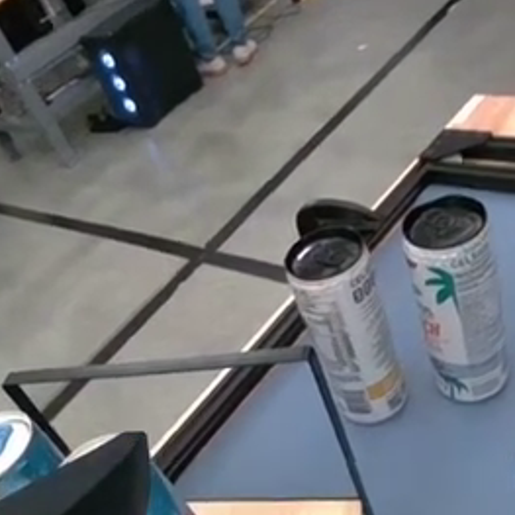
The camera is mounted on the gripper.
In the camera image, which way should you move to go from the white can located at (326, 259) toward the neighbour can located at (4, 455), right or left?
left

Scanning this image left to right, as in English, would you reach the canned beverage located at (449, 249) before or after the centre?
after

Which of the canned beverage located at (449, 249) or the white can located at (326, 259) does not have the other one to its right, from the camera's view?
the canned beverage

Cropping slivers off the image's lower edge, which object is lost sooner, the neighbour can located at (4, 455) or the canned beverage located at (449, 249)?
the neighbour can

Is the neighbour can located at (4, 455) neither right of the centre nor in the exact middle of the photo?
yes

